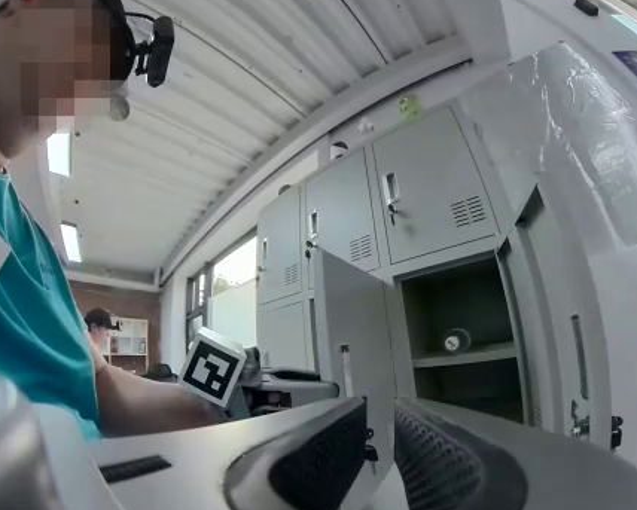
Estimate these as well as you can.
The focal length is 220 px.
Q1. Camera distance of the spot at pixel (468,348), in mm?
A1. 425 millimeters.

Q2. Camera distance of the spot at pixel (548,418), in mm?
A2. 154 millimeters.

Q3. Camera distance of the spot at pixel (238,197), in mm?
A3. 2371 millimeters.

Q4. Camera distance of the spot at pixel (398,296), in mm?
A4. 504 millimeters.

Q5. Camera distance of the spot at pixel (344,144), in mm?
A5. 847 millimeters.

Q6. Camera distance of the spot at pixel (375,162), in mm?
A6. 657 millimeters.

